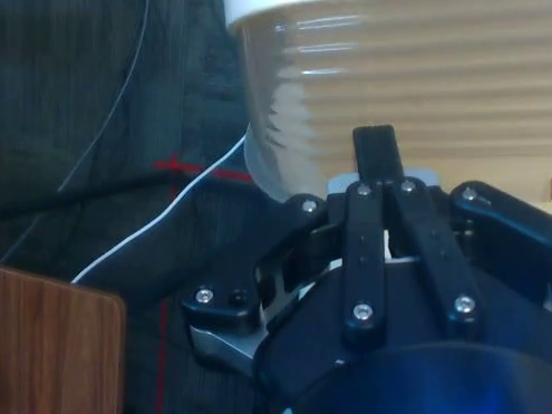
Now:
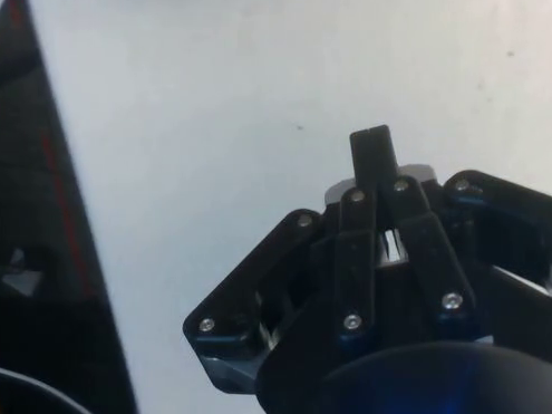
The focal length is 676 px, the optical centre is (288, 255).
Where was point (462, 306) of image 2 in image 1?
moved
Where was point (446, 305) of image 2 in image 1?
moved
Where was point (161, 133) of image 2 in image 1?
hidden
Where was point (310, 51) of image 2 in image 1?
hidden
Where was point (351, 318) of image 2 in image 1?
moved
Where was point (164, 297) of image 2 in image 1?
out of view
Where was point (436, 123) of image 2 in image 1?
out of view
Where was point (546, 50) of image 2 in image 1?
out of view
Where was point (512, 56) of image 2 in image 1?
out of view
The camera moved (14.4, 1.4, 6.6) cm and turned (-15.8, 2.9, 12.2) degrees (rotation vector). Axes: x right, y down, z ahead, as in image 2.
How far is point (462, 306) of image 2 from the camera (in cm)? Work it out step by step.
In image 1: it moved, so can't triangulate
Estimated depth ≈ 13.9 cm
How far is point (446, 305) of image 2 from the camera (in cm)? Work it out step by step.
In image 1: it moved, so can't triangulate
Estimated depth ≈ 14.0 cm
